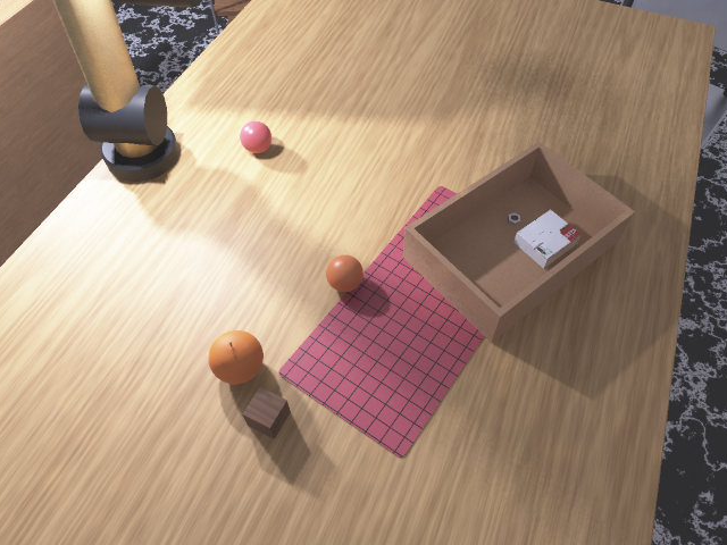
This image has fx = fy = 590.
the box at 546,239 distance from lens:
36.7 in
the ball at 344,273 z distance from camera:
34.4 in
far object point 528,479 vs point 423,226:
point 423,226
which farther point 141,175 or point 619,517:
point 141,175
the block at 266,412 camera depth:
30.2 in
